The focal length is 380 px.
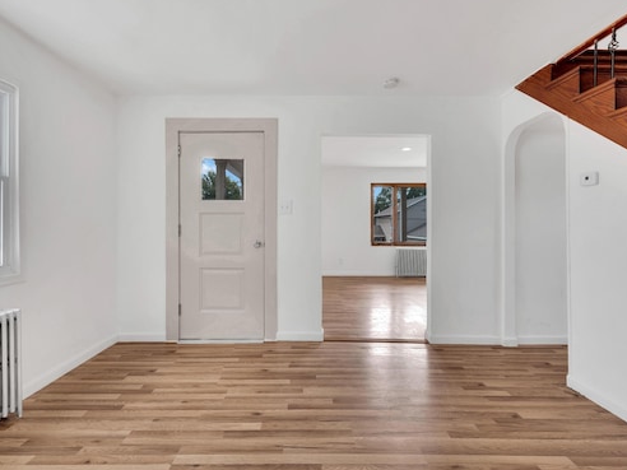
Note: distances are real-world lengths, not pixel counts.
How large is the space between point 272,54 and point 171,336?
2.83 meters

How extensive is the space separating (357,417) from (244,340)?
1.81 metres

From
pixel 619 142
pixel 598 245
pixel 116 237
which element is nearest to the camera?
pixel 619 142

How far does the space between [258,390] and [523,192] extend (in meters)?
3.14

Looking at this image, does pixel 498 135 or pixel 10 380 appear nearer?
pixel 10 380

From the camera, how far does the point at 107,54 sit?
284cm

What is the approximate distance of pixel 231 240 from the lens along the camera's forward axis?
12.7 feet

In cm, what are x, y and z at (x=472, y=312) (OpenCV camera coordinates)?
(160, 79, 388)

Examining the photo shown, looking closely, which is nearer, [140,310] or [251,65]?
[251,65]

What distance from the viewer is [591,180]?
264 cm

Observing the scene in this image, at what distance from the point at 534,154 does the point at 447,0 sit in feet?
7.49

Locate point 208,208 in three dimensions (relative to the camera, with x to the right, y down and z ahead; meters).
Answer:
(-1.08, -0.27, 3.86)

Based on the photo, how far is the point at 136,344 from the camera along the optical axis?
3746 millimetres

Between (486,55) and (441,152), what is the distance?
3.62 ft

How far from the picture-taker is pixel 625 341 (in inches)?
94.2

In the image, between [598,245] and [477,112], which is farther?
[477,112]

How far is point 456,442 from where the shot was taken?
6.84 ft

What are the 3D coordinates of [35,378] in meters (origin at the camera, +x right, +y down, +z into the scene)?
(-1.97, 1.02, 2.65)

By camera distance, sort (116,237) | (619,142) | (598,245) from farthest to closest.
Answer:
(116,237)
(598,245)
(619,142)

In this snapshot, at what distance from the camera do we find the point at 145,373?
3019mm

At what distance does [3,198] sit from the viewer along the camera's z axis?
95.5 inches

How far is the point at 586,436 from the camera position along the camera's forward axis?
2.18 m

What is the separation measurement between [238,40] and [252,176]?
1.45 meters
